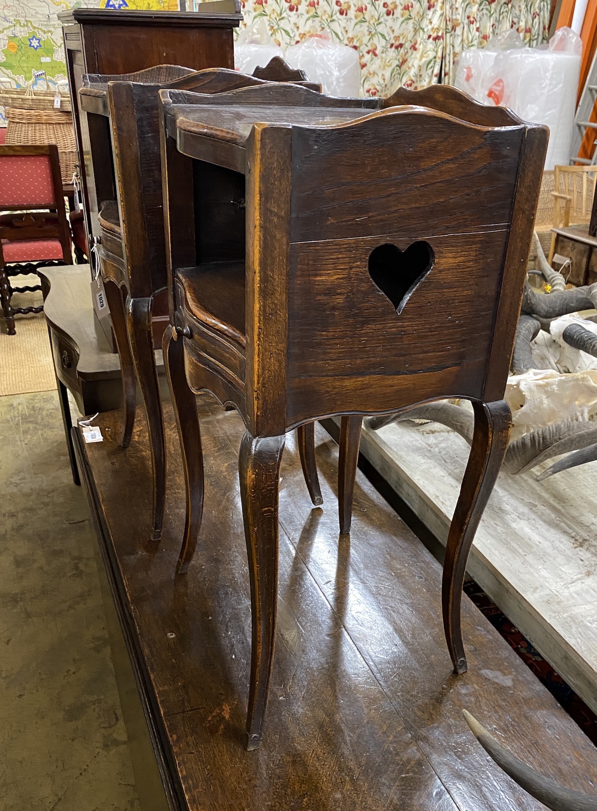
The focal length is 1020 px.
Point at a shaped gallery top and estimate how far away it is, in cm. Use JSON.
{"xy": [246, 110], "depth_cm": 133.7}
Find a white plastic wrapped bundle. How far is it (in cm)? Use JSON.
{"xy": [531, 85], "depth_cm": 418.6}
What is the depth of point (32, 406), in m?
2.879
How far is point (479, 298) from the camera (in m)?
1.207
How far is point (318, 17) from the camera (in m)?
4.105
